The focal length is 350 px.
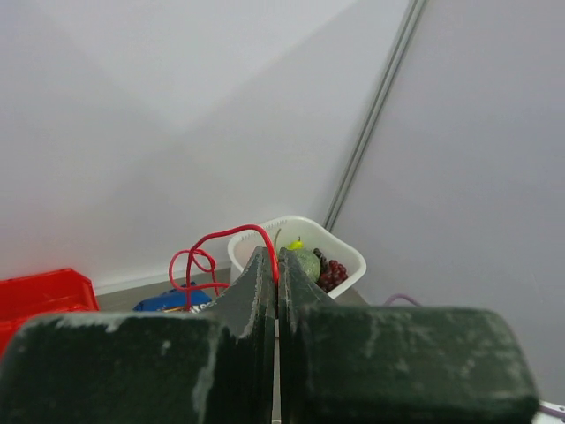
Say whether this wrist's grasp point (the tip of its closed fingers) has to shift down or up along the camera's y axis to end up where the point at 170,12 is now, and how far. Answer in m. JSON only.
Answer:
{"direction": "up", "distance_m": 0.366}

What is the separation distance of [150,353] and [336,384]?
0.017 meters

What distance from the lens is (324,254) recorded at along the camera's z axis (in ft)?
3.409

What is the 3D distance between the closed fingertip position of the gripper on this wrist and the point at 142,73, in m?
0.603

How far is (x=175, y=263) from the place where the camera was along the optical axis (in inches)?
36.58

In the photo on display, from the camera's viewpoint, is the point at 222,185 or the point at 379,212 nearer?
the point at 222,185

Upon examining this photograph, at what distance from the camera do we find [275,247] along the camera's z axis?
1.029m

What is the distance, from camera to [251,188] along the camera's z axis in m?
0.931

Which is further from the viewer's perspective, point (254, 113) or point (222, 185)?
point (222, 185)

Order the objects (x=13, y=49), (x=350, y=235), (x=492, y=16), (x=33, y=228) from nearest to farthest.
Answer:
(x=13, y=49)
(x=33, y=228)
(x=492, y=16)
(x=350, y=235)

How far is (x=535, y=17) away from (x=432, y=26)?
8.87 inches

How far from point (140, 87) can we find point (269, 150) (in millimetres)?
351

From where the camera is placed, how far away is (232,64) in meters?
0.708

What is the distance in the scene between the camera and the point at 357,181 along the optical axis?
1090 mm

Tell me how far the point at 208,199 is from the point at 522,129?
0.714m

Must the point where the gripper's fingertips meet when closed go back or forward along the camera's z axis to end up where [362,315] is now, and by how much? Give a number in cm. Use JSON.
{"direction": "back", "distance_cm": 11.5}

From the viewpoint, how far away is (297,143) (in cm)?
93.1

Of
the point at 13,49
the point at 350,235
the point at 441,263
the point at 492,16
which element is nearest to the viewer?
the point at 13,49

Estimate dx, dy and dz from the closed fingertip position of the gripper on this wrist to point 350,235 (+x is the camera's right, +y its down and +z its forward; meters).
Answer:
(0.221, 0.052, 0.986)

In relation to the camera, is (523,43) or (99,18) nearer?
(99,18)

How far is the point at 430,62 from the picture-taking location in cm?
85.7

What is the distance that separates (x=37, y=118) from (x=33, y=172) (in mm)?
103

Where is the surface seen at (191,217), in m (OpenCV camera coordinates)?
(-0.232, 0.010, 0.873)

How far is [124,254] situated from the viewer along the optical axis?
827 millimetres

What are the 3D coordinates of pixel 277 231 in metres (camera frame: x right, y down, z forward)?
(-0.017, 0.052, 1.011)

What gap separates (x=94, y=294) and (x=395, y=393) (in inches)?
36.03

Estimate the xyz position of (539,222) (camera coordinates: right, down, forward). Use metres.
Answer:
(0.523, 0.017, 0.699)
